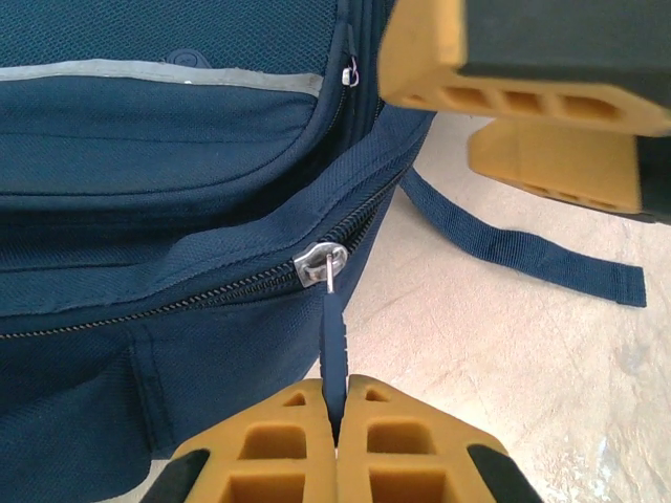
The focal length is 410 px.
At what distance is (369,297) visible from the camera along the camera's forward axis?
20.8 centimetres

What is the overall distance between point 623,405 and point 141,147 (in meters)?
0.259

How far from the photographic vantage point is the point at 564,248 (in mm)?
231

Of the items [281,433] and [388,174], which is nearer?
[281,433]

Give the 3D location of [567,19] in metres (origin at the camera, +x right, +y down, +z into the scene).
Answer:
(0.035, -0.034, 0.060)

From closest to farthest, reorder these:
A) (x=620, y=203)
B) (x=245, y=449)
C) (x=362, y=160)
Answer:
(x=245, y=449) → (x=362, y=160) → (x=620, y=203)

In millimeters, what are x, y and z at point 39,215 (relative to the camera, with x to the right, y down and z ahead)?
(-95, -11, 131)

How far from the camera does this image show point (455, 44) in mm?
69

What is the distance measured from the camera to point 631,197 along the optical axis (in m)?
0.133

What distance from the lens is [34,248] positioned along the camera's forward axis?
0.130 metres

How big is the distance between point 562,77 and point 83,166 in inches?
5.57

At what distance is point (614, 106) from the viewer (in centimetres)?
6.3

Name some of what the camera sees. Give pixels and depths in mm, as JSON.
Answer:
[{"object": "metal slider", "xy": [318, 262], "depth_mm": 101}]

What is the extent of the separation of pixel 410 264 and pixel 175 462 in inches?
6.78

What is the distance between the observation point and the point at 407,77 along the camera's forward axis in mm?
83

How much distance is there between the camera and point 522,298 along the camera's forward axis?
0.223 meters

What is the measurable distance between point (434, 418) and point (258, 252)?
0.055 metres

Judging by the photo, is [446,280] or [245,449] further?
[446,280]
